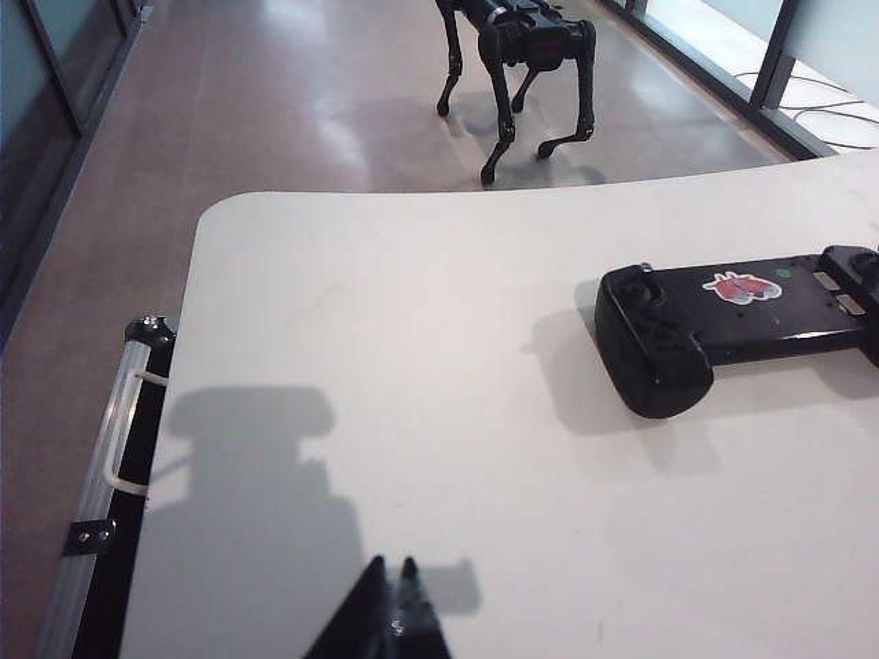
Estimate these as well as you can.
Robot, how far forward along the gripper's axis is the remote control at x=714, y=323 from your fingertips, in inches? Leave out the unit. 11.2
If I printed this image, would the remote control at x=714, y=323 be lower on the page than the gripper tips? no
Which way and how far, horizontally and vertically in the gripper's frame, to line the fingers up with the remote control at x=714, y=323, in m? 0.173 to the right, 0.108 down
